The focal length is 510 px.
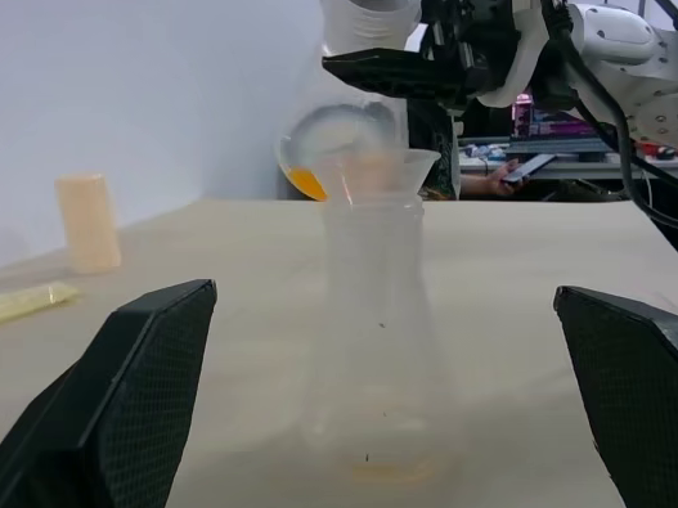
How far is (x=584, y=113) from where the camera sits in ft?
1.007

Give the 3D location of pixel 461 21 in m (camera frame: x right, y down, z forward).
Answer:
(0.066, -0.126, 0.273)

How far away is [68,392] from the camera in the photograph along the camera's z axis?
6.2 cm

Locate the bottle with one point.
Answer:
[378,345]

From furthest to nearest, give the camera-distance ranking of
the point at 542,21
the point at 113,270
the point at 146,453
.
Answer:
the point at 113,270
the point at 542,21
the point at 146,453

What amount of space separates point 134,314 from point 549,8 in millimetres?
256

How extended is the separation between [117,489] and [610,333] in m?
0.077

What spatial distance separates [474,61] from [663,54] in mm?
115

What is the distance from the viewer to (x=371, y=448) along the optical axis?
0.813 feet

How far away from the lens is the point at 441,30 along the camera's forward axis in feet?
0.931

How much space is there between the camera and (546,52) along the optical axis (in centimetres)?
28.0

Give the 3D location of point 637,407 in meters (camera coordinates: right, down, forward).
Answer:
(0.045, 0.023, 0.073)

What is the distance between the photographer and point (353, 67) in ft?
0.912

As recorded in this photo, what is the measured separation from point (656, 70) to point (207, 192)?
72.8 cm

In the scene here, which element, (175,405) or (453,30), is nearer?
(175,405)

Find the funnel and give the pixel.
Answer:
(384, 169)

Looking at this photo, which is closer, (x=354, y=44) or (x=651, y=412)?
(x=651, y=412)

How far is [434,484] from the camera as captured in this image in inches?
8.78

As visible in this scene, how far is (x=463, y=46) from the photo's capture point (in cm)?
27.6
